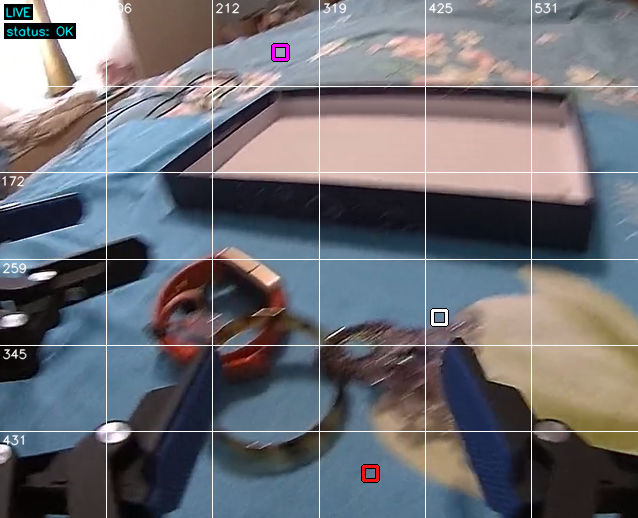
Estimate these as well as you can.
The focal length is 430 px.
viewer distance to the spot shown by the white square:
188 mm.
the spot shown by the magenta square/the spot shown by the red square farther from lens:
The spot shown by the magenta square.
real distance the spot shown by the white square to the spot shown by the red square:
80 mm.
